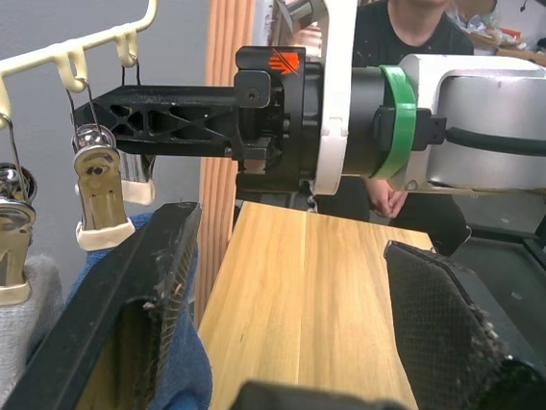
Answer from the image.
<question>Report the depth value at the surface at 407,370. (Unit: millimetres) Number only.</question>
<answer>86</answer>
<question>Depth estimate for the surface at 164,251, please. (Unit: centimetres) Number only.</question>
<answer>7.0</answer>
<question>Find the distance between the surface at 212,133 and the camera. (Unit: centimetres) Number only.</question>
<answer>14.0</answer>
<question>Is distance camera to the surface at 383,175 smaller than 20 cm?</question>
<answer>yes</answer>
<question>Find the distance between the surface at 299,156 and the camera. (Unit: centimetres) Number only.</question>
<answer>14.7</answer>
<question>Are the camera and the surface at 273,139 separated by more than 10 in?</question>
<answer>no</answer>
